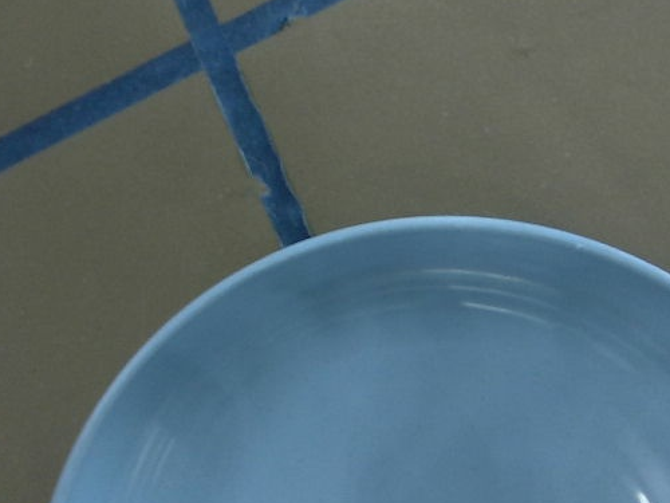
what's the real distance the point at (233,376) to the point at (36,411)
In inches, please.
Around 2.6 inches.
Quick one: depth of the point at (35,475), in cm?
Around 18.4 centimetres.
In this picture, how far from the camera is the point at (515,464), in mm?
Around 155 millimetres.
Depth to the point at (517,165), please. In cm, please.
Around 16.3 centimetres.
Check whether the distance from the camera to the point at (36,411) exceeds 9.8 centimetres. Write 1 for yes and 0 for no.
1
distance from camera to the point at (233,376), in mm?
Around 163 millimetres.
